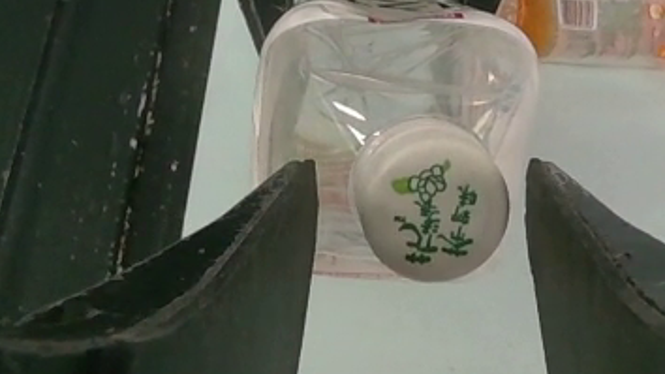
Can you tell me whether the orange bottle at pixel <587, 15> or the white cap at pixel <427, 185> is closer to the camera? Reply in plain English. Looking at the orange bottle at pixel <587, 15> and the white cap at pixel <427, 185>, the camera sits closer to the white cap.
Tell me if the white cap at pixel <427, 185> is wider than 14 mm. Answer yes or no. yes
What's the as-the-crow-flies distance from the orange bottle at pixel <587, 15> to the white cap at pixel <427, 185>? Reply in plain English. From the orange bottle at pixel <587, 15> to the white cap at pixel <427, 185> it is 0.384 m.
